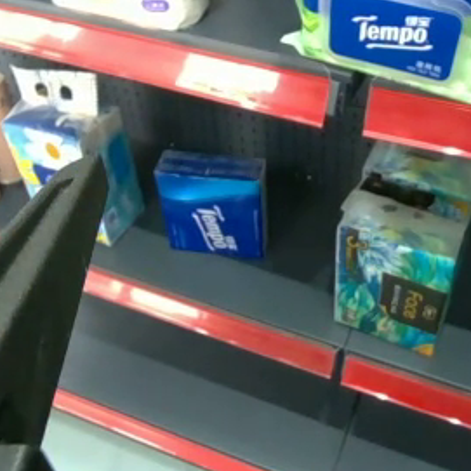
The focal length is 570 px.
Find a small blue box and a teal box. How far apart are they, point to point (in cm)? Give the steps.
Small blue box: at (211, 185), depth ~ 77.7 cm
Teal box: at (397, 240), depth ~ 61.3 cm
Gap across the image ~ 23.1 cm
Depth gap = 77.7 - 61.3 = 16.4 cm
Distance = sqrt(gap across the image**2 + depth gap**2) = sqrt(23.1**2 + 16.4**2) = 28.3 cm
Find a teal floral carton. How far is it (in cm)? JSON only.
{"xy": [444, 176], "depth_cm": 67.6}
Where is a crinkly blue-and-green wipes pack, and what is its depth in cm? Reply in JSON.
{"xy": [416, 11], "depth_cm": 39.3}
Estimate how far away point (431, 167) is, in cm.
68.5
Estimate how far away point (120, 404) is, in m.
1.193
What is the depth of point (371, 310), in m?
0.715
